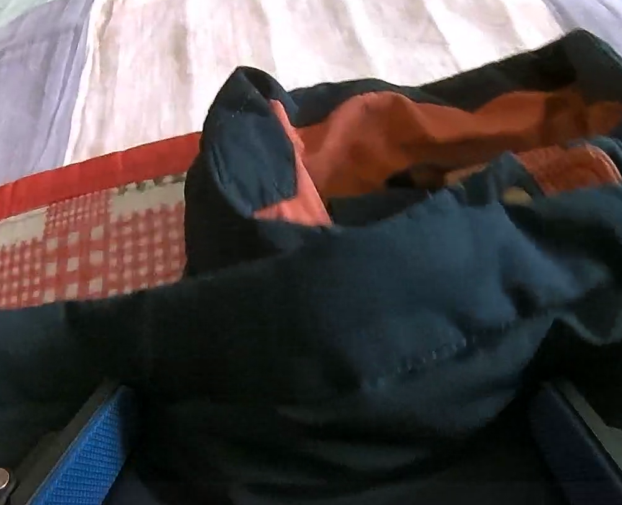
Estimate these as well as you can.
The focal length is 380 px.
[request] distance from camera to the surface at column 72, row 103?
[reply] 17.1 cm
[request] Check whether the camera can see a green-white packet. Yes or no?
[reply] no
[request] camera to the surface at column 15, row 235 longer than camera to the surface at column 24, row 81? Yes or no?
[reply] no
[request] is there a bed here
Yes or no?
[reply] yes
